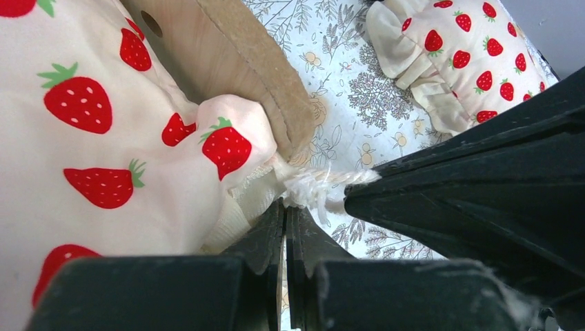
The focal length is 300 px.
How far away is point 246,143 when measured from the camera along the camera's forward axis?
90mm

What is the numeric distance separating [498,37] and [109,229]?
33.7 centimetres

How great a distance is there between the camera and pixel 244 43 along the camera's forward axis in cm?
8.6

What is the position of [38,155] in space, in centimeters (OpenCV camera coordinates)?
(-6.4, -0.3, 7.3)

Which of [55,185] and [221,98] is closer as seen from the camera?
[55,185]

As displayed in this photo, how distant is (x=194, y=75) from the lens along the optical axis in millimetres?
114

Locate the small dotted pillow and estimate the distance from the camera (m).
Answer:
[462, 61], 0.266 m

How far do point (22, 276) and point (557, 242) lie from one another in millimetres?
147

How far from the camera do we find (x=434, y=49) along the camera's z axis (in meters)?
0.266

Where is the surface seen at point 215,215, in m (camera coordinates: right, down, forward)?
(-0.023, 0.014, 0.087)

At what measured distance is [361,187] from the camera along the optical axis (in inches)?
4.49

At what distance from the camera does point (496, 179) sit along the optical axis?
8.6 cm

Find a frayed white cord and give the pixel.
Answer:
(321, 187)

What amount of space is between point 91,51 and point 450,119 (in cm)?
30.5

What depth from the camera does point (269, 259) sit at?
2.90 inches

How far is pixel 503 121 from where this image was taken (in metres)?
0.094

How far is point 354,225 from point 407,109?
0.443 ft

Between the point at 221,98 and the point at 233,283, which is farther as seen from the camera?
the point at 221,98

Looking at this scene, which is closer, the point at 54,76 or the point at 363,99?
the point at 54,76

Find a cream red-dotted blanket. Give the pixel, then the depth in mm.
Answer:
(103, 138), 84 mm
